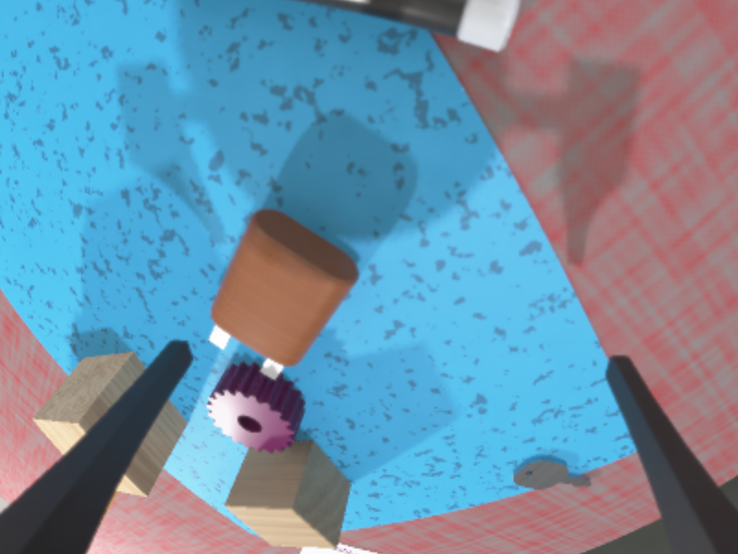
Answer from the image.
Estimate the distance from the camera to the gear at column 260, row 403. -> 6.3 inches
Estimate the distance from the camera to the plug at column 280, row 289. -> 5.1 inches
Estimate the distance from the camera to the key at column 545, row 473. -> 7.0 inches
